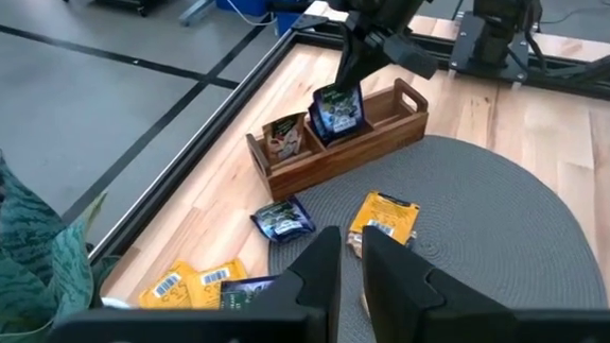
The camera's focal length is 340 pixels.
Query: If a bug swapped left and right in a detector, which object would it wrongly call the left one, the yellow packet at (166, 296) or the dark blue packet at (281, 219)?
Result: The dark blue packet
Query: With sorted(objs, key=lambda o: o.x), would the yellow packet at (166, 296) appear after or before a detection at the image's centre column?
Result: Before
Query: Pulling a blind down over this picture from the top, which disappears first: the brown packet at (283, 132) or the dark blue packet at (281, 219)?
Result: The brown packet
